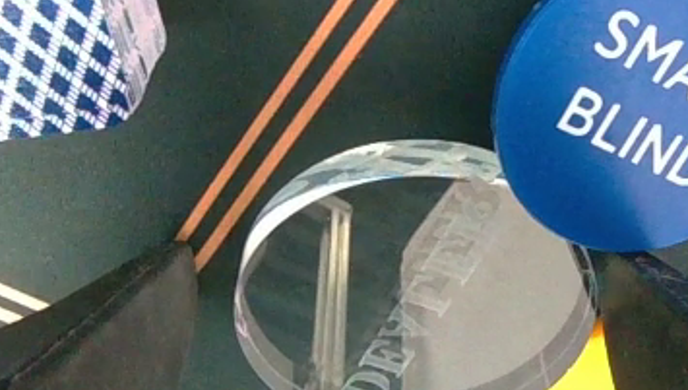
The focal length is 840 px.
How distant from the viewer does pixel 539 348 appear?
0.151 metres

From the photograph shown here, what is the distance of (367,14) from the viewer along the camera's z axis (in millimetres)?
122

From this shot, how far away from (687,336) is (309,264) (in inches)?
2.57

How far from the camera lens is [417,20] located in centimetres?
12.3

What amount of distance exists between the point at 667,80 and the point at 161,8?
74mm

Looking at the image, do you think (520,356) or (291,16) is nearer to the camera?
(291,16)

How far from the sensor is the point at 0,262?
0.154 m

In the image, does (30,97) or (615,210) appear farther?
(615,210)

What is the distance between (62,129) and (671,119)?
84 millimetres

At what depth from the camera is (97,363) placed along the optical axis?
10.7 cm

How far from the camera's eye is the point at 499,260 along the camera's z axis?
14.2cm

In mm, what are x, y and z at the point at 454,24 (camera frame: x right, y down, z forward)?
(17, -25, 123)

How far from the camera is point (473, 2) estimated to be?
12.1 cm

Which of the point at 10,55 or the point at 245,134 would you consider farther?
the point at 245,134

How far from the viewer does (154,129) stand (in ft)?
0.445

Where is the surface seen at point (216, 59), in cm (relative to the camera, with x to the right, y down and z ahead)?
(-1.9, -2.0, 12.8)

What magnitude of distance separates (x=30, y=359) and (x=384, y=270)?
66 millimetres

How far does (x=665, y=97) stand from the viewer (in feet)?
0.392

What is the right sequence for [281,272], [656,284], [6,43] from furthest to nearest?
1. [281,272]
2. [656,284]
3. [6,43]

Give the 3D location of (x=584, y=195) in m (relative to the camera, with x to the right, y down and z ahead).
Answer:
(0.037, 0.000, 0.127)

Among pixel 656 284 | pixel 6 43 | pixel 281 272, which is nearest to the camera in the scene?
pixel 6 43

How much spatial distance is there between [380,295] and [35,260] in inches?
2.40
